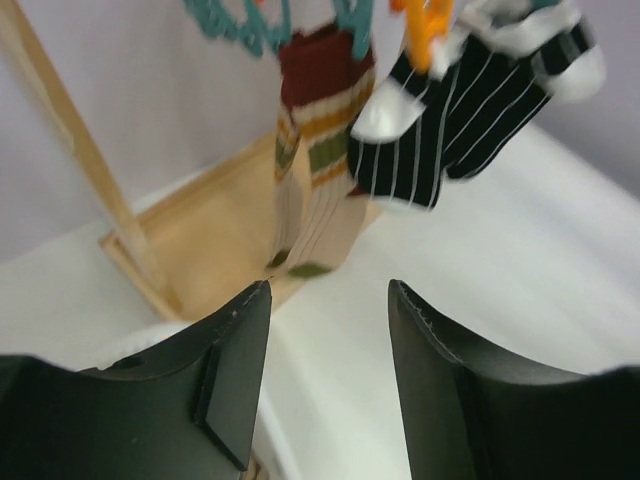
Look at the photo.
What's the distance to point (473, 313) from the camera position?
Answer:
It's 591 millimeters away.
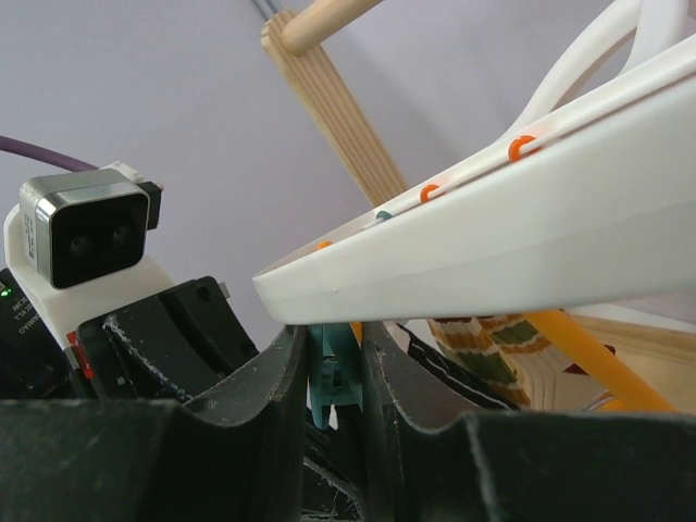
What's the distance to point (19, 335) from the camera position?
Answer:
It's 206 millimeters away.
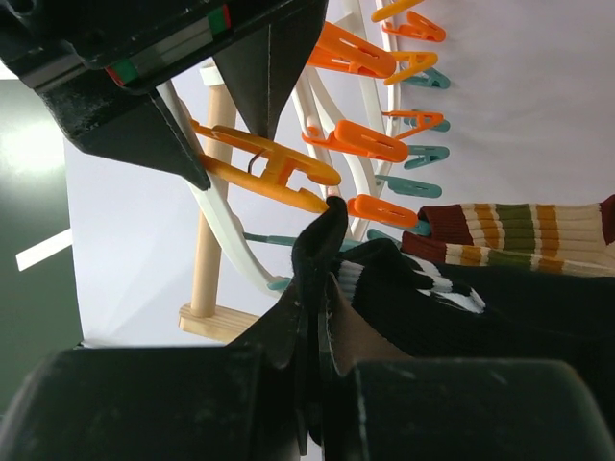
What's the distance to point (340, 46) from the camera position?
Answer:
It's 233 millimeters away.
